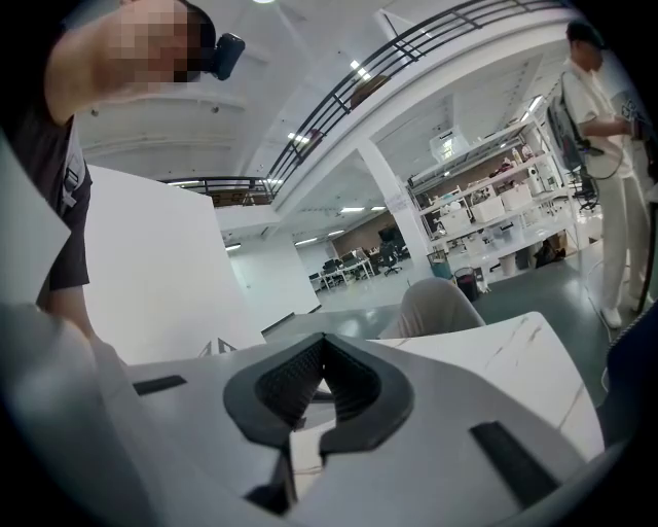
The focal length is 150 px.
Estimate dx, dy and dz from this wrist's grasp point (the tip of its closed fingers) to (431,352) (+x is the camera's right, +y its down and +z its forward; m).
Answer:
(0.278, 0.190, 0.224)

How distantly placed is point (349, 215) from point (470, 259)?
4093 millimetres

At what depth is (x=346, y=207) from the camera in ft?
15.609

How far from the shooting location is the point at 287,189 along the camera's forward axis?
288.7 cm

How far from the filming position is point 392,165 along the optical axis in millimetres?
3149

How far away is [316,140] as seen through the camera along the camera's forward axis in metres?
2.553

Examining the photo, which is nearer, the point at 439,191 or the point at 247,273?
the point at 247,273

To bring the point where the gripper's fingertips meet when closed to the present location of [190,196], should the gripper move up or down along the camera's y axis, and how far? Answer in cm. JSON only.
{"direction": "up", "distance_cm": 62.1}

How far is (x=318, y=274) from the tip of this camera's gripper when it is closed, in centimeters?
560.7

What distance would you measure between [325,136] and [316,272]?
13.816 feet

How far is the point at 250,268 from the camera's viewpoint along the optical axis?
3.883 metres

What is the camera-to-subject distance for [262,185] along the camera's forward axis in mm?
3605

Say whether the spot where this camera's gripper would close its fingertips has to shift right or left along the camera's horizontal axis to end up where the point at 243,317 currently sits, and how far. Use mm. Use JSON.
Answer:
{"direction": "left", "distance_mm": 643}

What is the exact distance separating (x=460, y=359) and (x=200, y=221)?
167.2 cm

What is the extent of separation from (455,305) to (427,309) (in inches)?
5.73

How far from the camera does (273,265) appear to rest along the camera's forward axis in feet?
14.230

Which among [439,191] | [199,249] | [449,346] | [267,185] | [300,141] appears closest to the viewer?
[449,346]

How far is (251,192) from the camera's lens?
350.9 centimetres

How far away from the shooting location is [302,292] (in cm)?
462.6

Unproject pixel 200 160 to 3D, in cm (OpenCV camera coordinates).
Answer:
(-412.1, -325.4, 365.7)

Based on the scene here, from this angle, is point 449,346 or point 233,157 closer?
point 449,346

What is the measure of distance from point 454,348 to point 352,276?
5673mm

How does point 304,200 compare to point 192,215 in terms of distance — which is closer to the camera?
point 192,215

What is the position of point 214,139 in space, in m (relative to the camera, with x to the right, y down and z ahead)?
(-3.333, -3.543, 3.235)

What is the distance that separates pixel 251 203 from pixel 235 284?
3.147m

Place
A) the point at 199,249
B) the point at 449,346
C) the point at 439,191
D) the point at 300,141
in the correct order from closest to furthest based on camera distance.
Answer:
1. the point at 449,346
2. the point at 199,249
3. the point at 300,141
4. the point at 439,191

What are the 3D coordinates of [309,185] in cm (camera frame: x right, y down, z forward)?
(-32.8, -133.5, 260.9)
